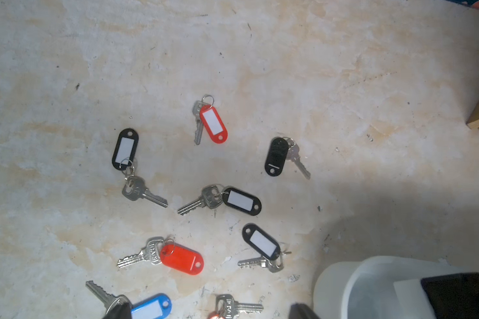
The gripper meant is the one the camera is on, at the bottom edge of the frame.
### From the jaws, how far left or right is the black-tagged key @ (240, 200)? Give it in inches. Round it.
1 in right or so.

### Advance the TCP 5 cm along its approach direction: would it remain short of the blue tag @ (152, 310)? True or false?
True

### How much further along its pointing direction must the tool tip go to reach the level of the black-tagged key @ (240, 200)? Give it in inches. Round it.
About 6 in.

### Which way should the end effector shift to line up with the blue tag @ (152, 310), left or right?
Pretty sure it's left.

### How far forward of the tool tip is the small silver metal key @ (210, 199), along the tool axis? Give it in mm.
It's 159 mm.

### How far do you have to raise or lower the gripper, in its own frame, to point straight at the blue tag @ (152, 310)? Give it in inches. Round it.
The gripper should go 4 in down.

